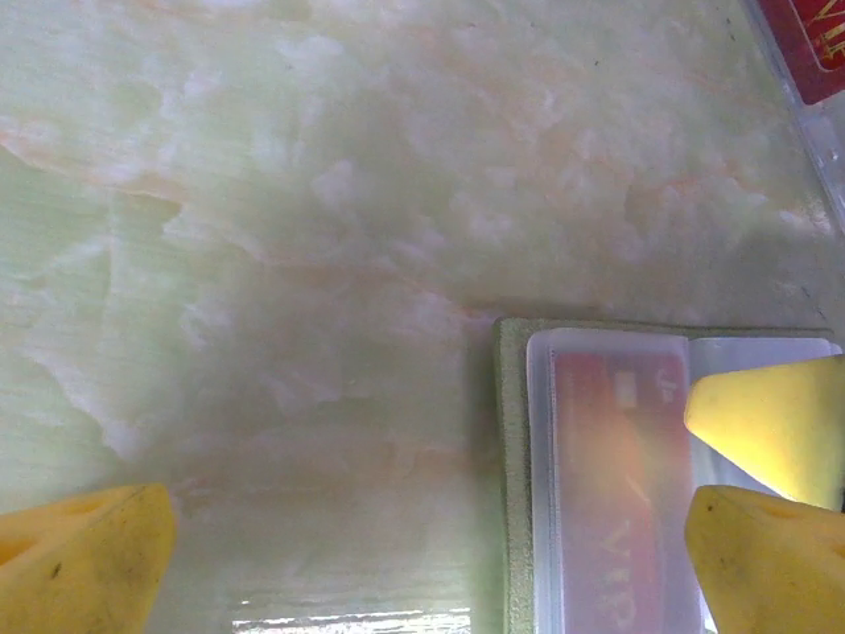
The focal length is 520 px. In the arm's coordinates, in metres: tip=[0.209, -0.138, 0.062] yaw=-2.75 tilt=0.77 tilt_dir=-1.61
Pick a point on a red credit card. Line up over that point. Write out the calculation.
Red credit card: pixel (623, 448)
Spot straight below the gripper: (357, 455)
Offset right in the picture ≈ 0.078 m
Offset up in the picture ≈ 0.002 m
Picture right, in the arm's axes = (cos(yaw), sin(yaw)) = (cos(-2.75), sin(-2.75)) = (-0.924, -0.382)
Picture up, in the arm's axes = (-sin(yaw), cos(yaw)) = (0.382, -0.924)
Move = offset right * picture right + offset up * picture up = 0.078 * (-0.924, -0.382) + 0.002 * (0.382, -0.924) = (-0.071, -0.032) m
Goal = tip + move = (0.209, -0.138) + (-0.071, -0.032) = (0.138, -0.170) m
Distance to move = sqrt((-0.071)^2 + (-0.032)^2) = 0.078 m
Lined up before the move (within 0.02 m)? 0.078 >= 0.02, so no
